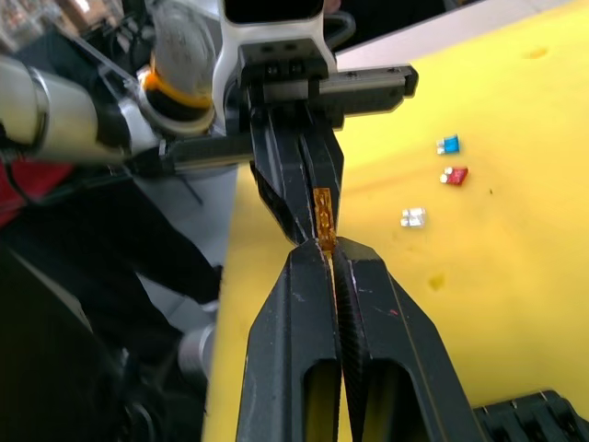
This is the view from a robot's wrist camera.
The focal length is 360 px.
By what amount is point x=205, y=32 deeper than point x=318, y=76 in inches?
around 3.4 inches
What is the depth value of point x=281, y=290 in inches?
around 2.9 inches
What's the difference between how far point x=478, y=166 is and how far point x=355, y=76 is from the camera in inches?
around 6.5 inches
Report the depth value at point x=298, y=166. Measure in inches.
around 5.2 inches
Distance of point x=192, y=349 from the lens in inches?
around 17.8 inches
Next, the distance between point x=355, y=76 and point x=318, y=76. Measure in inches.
around 0.6 inches
